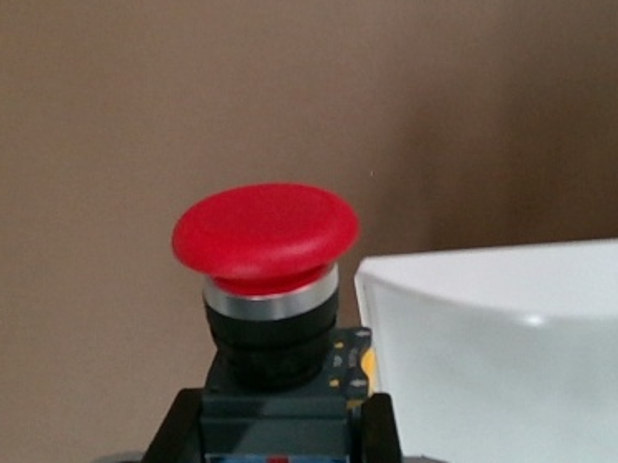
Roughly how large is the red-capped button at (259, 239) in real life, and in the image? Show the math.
True size ≈ 3.7 cm
Edge pixels: (173, 248), (356, 231)
Apparent size = √((356 - 173)² + (248 - 231)²) = 184 px
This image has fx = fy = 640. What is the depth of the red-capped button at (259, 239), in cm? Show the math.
Distance from the camera = focal length · true size / apparent size = 640 · 3.7 / 184 = 12.9 cm
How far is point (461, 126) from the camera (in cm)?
39.2
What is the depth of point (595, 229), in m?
0.404
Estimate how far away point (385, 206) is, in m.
0.420
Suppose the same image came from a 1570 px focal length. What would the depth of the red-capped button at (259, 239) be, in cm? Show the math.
Distance from the camera = focal length · true size / apparent size = 1570 · 3.7 / 184 = 31.6 cm
